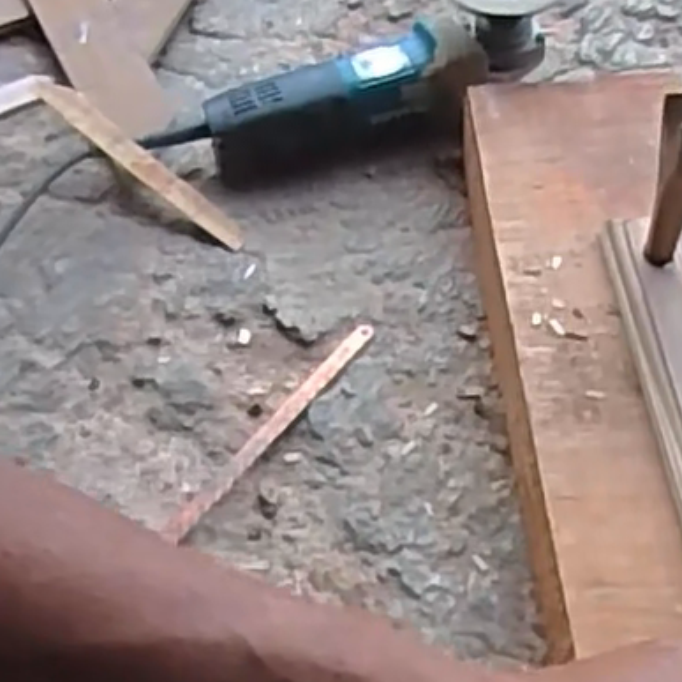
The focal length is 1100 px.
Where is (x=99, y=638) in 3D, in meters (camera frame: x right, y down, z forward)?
(-0.064, 0.077, 0.298)

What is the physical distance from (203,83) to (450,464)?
1.297ft

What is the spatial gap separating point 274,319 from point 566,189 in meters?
0.21

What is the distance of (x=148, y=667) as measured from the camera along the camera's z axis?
0.30 metres

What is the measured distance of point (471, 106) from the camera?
0.74 meters

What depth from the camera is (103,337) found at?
0.72 m

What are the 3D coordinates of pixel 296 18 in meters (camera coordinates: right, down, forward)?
(-0.037, -0.274, 0.907)

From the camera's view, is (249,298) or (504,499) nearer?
(504,499)

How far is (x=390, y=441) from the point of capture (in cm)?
67.0

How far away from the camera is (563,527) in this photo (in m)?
0.56

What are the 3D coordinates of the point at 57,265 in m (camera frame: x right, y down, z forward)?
(-0.199, -0.053, 0.756)

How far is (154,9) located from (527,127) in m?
0.35

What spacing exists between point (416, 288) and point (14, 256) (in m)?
0.28

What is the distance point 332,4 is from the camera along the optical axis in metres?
0.93

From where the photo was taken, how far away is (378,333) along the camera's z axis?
0.71 metres

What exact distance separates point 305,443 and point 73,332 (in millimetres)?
176

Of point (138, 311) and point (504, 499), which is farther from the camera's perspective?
point (138, 311)

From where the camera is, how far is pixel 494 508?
2.110 ft

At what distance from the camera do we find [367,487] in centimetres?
65.4

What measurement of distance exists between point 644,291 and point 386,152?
0.845 ft
